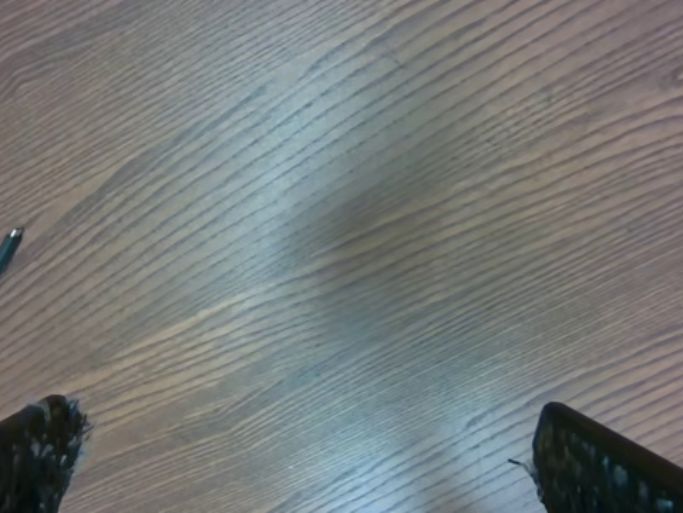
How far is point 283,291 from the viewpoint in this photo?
1.098 ft

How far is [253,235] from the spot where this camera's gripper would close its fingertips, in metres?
0.245

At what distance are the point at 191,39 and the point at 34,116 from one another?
0.413 feet

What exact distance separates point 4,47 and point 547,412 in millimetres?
389

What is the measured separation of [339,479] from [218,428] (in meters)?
0.103

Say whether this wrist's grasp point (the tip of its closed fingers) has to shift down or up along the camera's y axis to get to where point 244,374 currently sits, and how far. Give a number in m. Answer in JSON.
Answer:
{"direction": "down", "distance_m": 0.054}

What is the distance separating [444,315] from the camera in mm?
338

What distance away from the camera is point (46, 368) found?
1.130ft

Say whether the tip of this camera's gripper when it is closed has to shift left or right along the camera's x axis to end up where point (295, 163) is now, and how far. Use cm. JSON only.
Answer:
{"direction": "left", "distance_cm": 2.6}

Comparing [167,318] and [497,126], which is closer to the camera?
[497,126]

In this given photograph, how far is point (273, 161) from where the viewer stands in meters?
0.319

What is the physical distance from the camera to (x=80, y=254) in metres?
0.329

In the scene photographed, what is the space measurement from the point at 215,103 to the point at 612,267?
299 millimetres

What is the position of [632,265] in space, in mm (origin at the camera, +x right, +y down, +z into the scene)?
(202, 6, 333)

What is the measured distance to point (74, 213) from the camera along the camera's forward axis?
1.063ft

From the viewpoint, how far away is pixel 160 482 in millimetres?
362

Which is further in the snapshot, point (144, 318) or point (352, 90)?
point (144, 318)

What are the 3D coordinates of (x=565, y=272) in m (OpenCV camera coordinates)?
(0.157, 0.011, 0.333)

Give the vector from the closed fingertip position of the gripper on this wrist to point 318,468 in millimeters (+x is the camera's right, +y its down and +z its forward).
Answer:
(-13, 130, 264)

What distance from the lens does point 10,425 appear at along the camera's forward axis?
2.83 inches

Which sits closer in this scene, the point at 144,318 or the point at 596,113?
the point at 596,113

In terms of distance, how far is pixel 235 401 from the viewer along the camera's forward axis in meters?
0.349

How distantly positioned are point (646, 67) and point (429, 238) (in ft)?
0.582

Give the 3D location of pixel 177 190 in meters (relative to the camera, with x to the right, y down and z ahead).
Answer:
(-0.117, -0.047, 0.322)

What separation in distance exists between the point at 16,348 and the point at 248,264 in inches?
7.75
